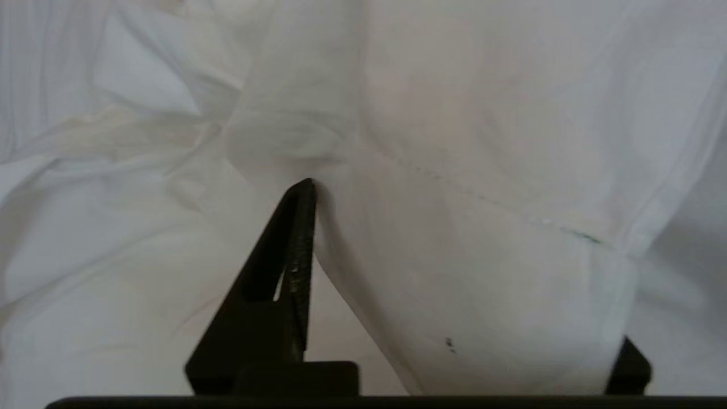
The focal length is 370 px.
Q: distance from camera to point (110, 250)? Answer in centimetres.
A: 21.8 cm
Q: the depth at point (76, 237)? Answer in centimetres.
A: 21.9 cm
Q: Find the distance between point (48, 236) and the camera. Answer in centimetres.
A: 21.9 cm
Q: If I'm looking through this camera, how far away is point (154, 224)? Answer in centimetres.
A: 21.9 cm
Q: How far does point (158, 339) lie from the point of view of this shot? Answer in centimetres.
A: 19.8 cm
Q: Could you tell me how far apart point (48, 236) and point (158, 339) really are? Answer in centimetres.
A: 9.7 cm
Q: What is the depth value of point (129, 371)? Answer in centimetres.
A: 19.5 cm
